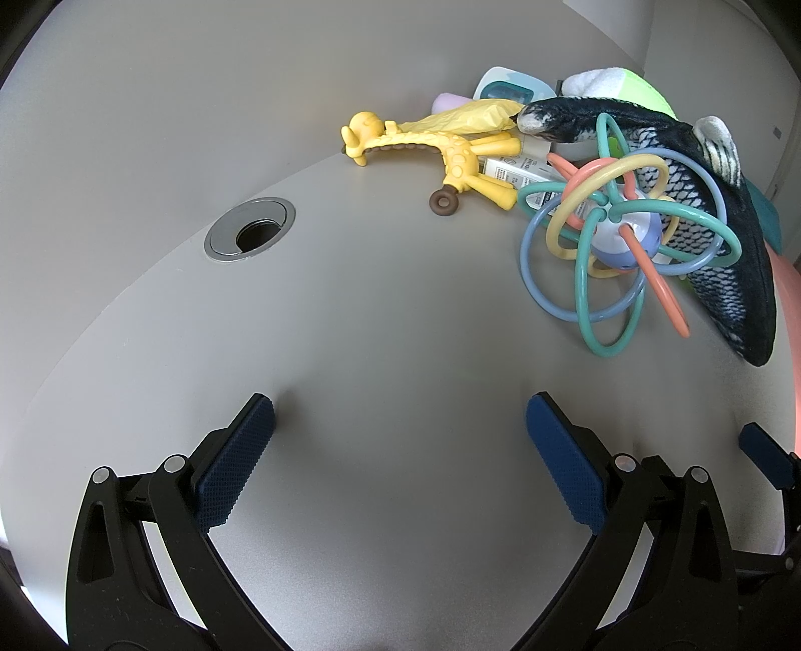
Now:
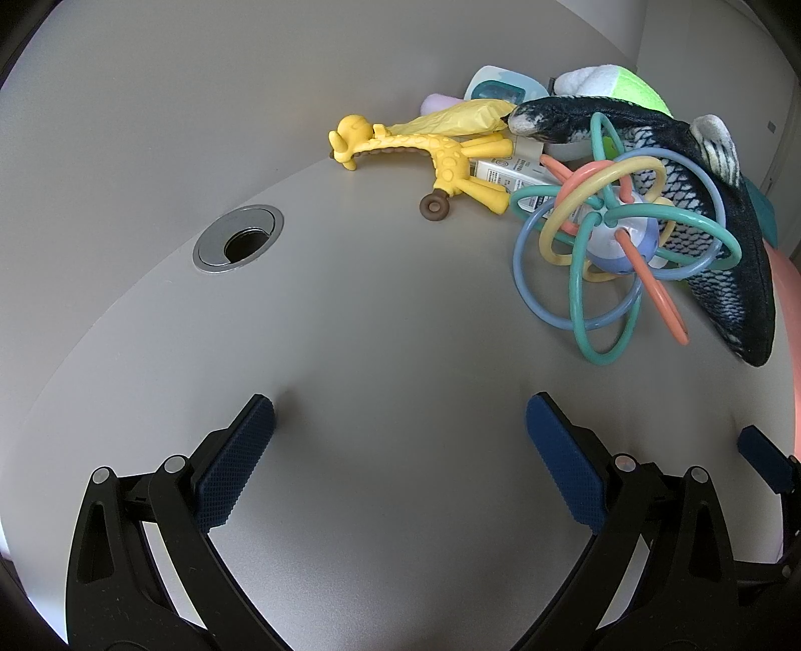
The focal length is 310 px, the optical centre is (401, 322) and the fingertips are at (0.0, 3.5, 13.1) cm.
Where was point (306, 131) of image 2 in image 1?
[318, 128]
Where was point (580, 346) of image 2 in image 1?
[585, 338]
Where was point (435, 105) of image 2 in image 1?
[446, 104]
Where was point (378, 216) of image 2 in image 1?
[388, 209]
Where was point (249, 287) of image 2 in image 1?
[255, 281]
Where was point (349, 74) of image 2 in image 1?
[361, 73]
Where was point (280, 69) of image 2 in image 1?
[295, 66]
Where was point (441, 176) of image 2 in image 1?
[451, 172]
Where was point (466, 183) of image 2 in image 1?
[475, 180]
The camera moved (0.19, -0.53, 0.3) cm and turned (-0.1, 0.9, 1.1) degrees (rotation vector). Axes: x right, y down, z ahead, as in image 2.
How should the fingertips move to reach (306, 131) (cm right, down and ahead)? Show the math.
In image 1: (318, 128)
Lens distortion: too large to triangulate
Depth by eye: about 21.0 cm
Right of the camera: about -7.7 cm
Down from the camera: about -15.6 cm
Offset = (right, down, depth) - fingertips = (-7.7, -15.6, 21.0) - (0.0, 3.5, 13.1) = (-7.7, -19.1, 7.9) cm
Would closing now pinch that exact spot? no
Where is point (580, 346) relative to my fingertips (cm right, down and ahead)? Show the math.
In image 1: (585, 338)
Lens distortion: too large to triangulate
Depth by eye: about 11.5 cm
Right of the camera: about 7.6 cm
Down from the camera: about 1.0 cm
Offset = (right, down, depth) - fingertips = (7.6, 1.0, 11.5) - (0.0, 3.5, 13.1) = (7.6, -2.5, -1.6) cm
Would closing now pinch that exact spot? no
